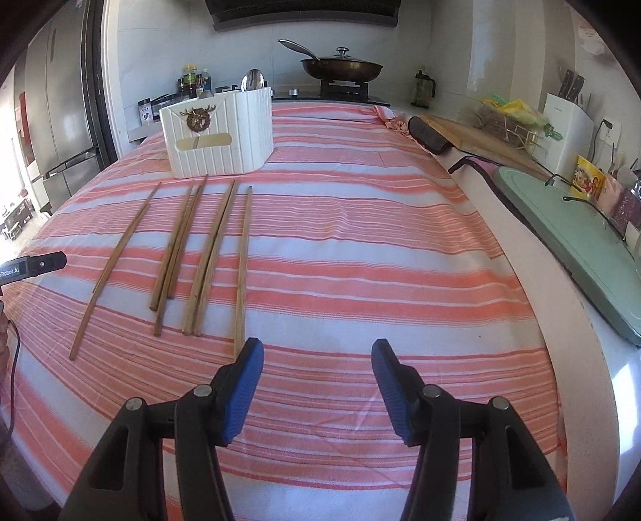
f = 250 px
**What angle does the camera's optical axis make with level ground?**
43 degrees

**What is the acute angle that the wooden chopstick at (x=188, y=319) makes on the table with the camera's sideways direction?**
85 degrees

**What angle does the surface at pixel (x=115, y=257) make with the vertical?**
90 degrees

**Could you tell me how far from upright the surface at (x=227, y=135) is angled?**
1 degree

